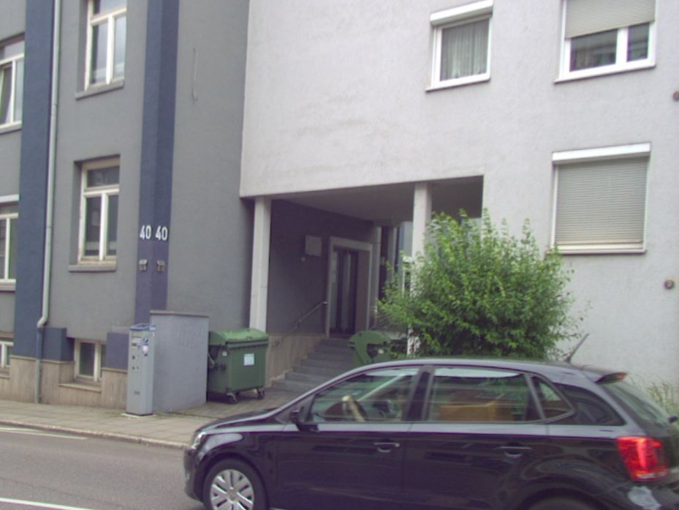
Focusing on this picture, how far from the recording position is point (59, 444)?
10523 mm

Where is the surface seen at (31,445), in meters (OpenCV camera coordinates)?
(-4.63, 2.77, 10.29)

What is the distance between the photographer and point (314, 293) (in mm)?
18800

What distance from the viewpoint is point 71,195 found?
15.6 m

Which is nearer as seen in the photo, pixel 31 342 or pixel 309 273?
pixel 31 342

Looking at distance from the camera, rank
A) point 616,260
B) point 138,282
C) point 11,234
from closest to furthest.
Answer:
1. point 616,260
2. point 138,282
3. point 11,234

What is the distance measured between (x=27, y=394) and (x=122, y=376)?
3.26 m

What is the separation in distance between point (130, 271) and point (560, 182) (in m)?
8.06

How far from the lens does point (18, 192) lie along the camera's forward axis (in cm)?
1671

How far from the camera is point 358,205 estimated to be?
60.0ft

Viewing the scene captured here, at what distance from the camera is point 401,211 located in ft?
62.5

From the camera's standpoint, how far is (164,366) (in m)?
13.5

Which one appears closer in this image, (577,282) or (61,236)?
(577,282)

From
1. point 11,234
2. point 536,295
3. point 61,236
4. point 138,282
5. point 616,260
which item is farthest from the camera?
point 11,234

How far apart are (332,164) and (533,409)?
10.7 metres

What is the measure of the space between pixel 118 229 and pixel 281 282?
4.29 meters

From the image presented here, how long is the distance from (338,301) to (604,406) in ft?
50.5

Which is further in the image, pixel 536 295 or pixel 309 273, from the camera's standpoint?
pixel 309 273

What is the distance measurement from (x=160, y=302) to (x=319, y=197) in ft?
15.9

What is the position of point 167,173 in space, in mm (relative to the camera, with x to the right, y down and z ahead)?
(-3404, -1575, 14283)

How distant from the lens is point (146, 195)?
1406 centimetres

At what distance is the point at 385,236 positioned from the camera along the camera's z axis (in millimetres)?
20942

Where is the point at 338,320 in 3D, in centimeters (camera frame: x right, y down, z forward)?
(-6, 174, 2026)
